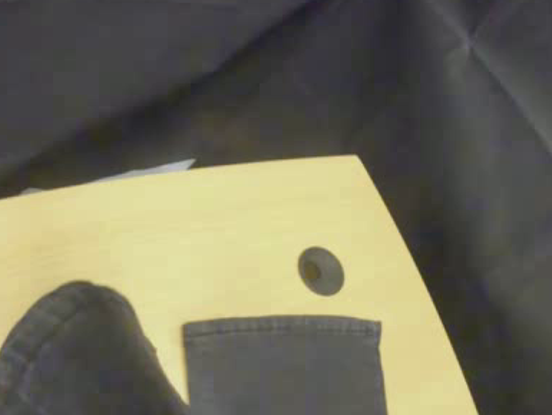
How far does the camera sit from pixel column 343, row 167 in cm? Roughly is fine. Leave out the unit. 70
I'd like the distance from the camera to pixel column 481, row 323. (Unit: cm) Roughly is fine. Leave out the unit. 71
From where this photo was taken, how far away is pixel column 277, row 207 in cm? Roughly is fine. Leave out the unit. 58
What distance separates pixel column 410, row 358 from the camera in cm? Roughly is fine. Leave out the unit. 54
